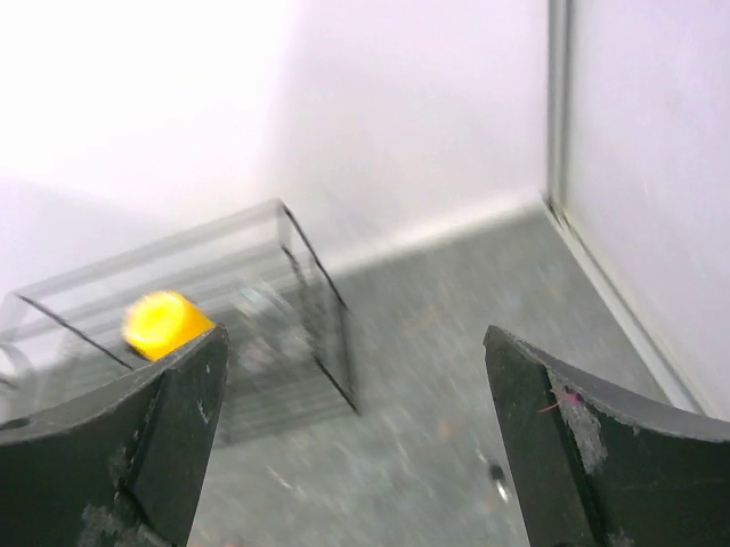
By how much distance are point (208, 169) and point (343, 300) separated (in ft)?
1.000

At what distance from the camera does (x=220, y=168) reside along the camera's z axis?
674 millimetres

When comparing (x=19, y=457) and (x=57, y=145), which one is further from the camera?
(x=57, y=145)

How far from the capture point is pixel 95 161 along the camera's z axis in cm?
63.4

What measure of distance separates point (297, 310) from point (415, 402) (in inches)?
8.32

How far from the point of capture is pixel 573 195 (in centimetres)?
73.8

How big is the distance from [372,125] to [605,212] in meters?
0.362

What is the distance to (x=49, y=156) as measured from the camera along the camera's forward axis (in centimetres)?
61.7

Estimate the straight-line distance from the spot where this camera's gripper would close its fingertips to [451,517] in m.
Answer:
0.469

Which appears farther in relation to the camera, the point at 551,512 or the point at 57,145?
the point at 57,145

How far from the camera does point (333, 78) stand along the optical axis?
601 mm

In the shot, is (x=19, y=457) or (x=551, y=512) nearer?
(x=19, y=457)

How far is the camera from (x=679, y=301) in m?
0.526

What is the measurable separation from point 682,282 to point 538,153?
0.323 meters

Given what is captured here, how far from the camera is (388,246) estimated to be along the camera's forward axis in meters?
0.819

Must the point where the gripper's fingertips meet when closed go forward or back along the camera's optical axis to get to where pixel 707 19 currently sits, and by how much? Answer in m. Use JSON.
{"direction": "forward", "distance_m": 0.214}

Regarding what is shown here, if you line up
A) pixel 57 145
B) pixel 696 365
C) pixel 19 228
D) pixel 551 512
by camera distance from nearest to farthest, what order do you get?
1. pixel 551 512
2. pixel 696 365
3. pixel 57 145
4. pixel 19 228

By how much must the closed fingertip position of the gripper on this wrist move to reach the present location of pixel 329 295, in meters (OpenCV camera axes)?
(-0.057, 0.016, 0.636)

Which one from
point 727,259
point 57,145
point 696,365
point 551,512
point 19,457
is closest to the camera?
point 19,457

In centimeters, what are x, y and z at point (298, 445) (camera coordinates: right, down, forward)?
(-9.2, 24.3, 63.5)

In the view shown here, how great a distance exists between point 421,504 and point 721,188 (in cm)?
46.3

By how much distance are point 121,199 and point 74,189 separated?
0.064m

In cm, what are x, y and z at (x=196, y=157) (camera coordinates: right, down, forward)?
(-24.5, -17.2, 65.6)

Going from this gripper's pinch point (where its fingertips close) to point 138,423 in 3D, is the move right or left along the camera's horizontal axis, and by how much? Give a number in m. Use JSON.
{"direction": "left", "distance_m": 0.043}

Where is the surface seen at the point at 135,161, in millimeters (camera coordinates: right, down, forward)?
(-330, -165, 643)

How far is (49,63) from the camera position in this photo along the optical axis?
0.536m

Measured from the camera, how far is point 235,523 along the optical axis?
0.593 metres
